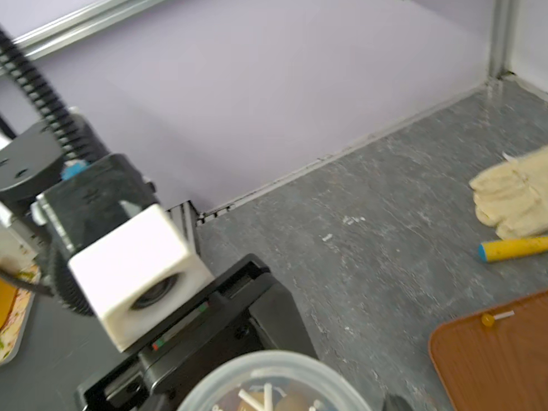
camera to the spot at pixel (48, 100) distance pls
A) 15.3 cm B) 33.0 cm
A) 15.3 cm
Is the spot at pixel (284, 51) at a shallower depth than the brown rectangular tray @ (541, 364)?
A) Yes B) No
B) No
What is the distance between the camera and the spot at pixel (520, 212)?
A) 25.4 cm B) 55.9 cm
B) 55.9 cm
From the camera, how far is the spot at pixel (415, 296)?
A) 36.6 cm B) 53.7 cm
B) 53.7 cm
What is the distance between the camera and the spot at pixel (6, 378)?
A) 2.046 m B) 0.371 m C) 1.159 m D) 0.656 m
D) 0.656 m
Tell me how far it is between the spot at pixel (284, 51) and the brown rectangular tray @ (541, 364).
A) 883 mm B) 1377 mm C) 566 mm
C) 566 mm
